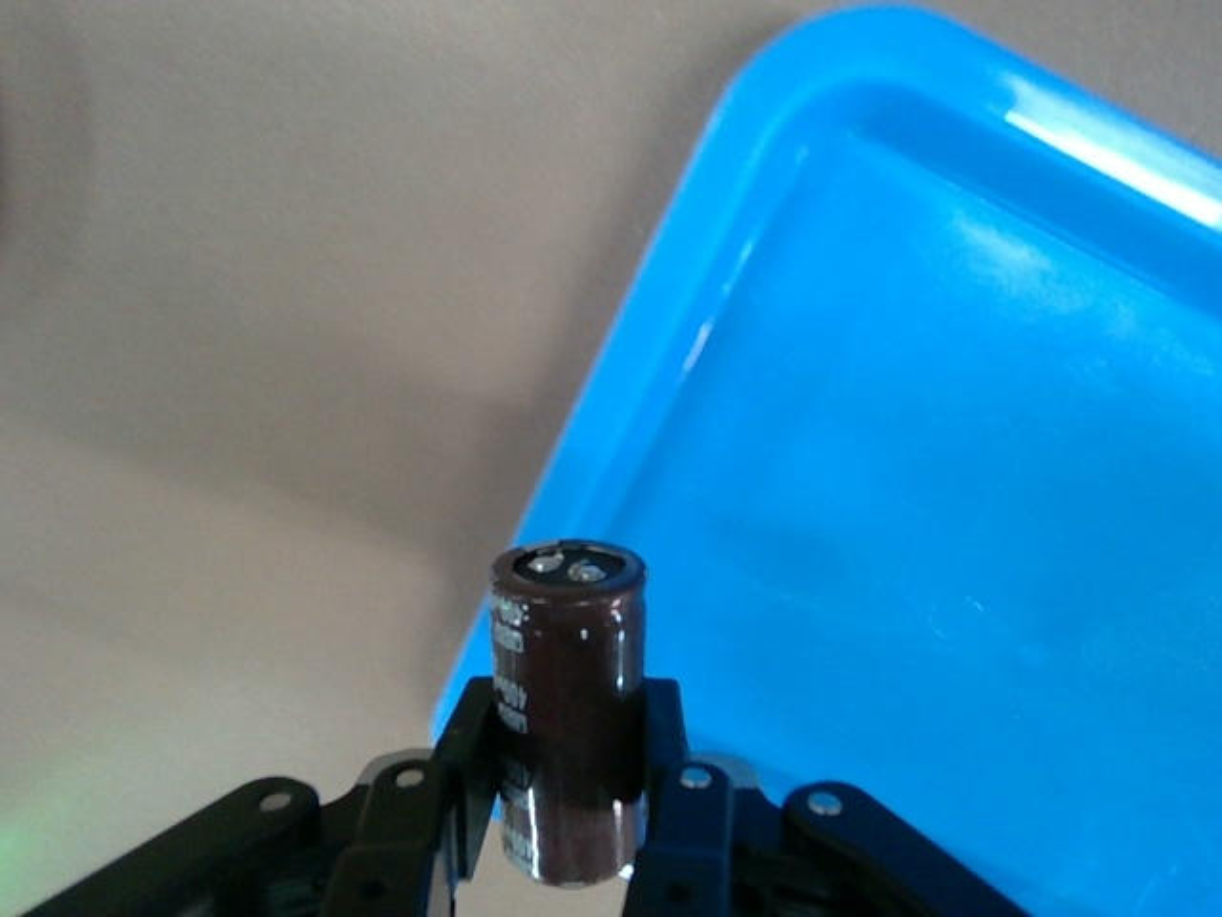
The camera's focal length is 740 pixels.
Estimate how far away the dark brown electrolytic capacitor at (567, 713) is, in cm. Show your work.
True size ≈ 2.9 cm
Edge pixels: (495, 713), (644, 713)
Size in pixels = 644 − 495 = 149 px
Distance = focal length × true size / size in pixels = 740 × 2.9 / 149 = 14.4 cm
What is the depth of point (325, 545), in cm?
25.4
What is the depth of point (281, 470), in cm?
24.5
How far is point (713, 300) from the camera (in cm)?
20.2
